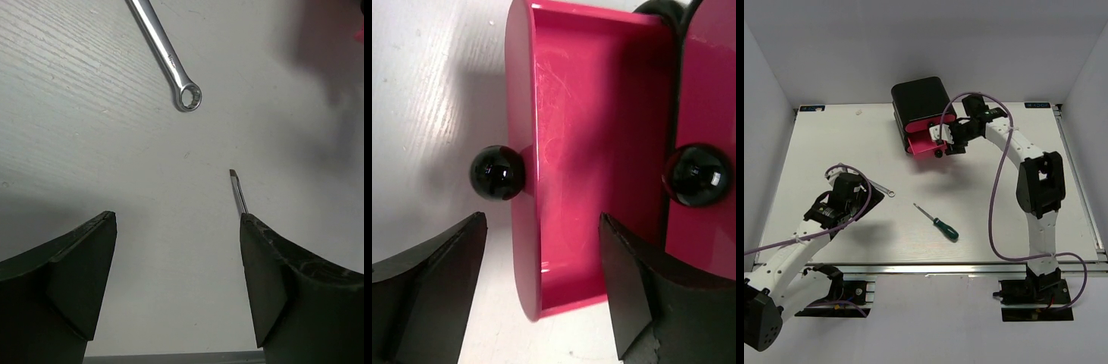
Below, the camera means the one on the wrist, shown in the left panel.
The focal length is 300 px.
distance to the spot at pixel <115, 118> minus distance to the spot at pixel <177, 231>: -55 millimeters
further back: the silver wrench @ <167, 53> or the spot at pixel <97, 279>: The silver wrench @ <167, 53>
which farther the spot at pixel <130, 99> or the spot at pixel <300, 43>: The spot at pixel <300, 43>
